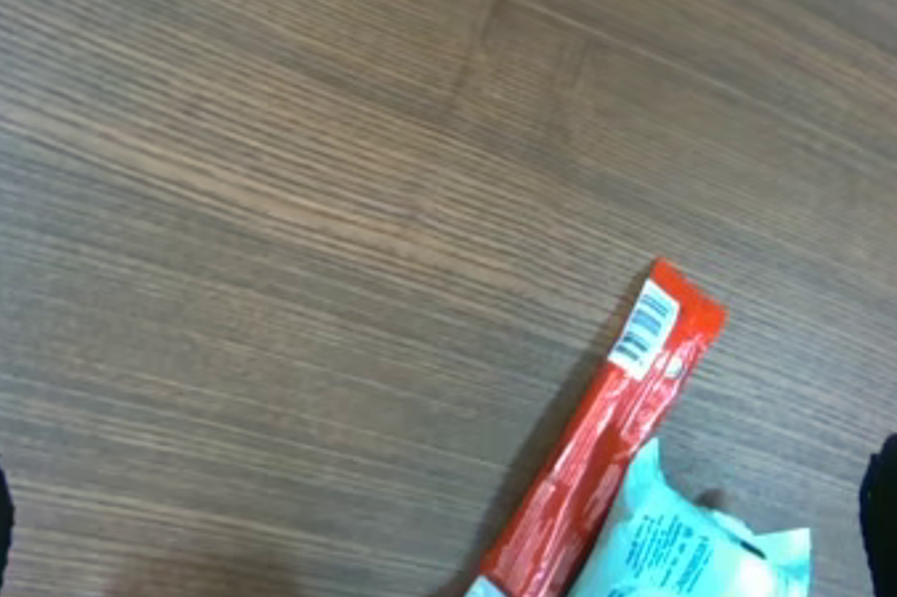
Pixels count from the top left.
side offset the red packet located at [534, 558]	right: 3.2 centimetres
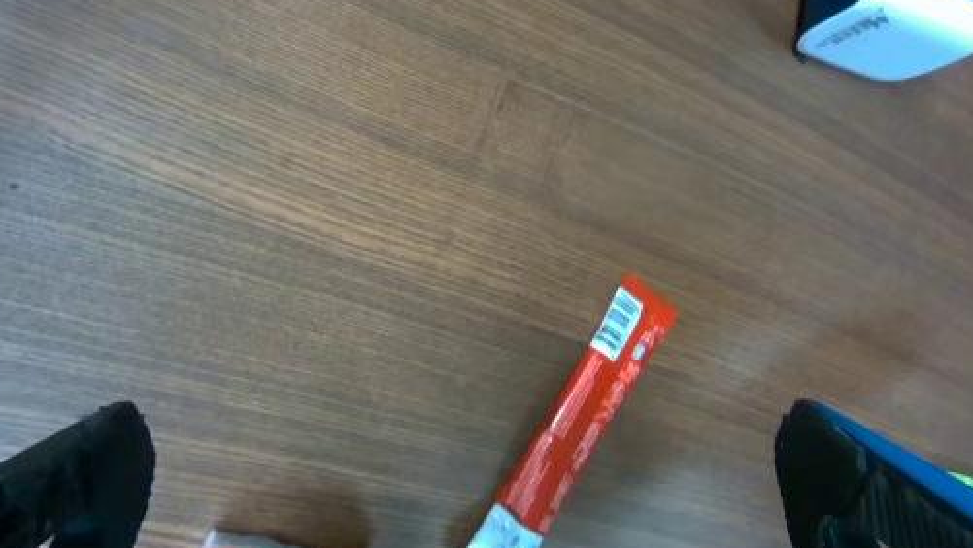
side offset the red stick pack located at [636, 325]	right: 8.2 centimetres
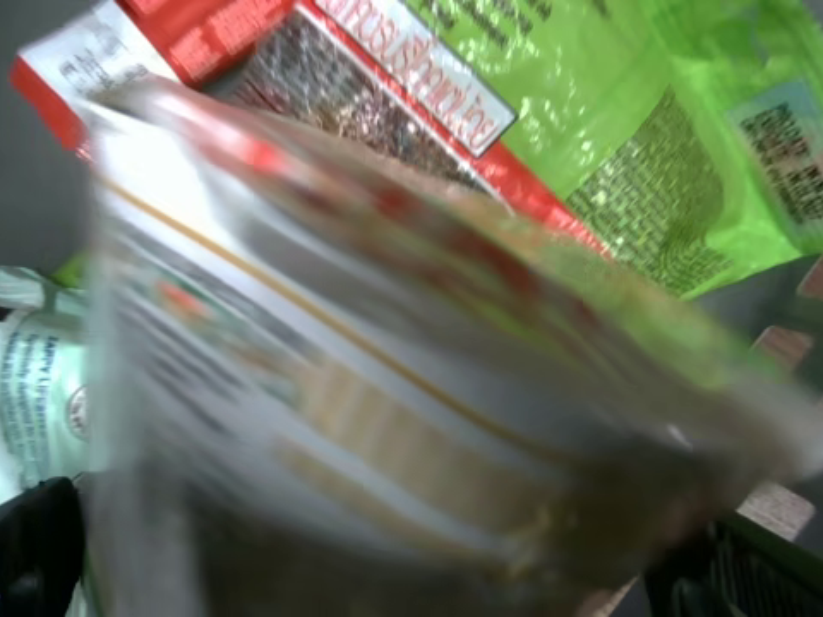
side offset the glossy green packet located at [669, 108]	right: 6.8 centimetres
